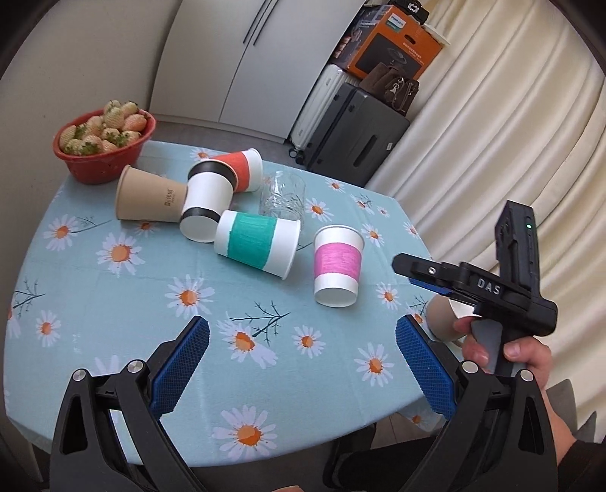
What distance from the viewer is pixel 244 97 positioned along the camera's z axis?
1.227 meters

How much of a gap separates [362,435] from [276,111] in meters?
1.746

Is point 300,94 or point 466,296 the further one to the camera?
point 300,94

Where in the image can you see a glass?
[282,199]

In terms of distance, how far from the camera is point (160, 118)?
3.771 feet

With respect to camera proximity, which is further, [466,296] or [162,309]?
[162,309]

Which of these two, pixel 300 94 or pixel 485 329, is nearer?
pixel 485 329

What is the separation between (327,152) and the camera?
1191 millimetres

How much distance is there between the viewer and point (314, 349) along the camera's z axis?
0.262 meters

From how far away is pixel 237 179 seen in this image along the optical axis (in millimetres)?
314

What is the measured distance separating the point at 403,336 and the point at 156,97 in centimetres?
170.2

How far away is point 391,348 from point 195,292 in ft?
0.915

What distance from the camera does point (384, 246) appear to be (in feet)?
1.553

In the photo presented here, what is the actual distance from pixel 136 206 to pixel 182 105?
1415 millimetres

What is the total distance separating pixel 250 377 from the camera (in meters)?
0.209

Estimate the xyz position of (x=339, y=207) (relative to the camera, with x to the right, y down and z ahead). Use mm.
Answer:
(76, -98, 490)

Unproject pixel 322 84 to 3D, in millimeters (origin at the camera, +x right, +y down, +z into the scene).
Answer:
(117, -1073, 1206)

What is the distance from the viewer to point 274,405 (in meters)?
0.199
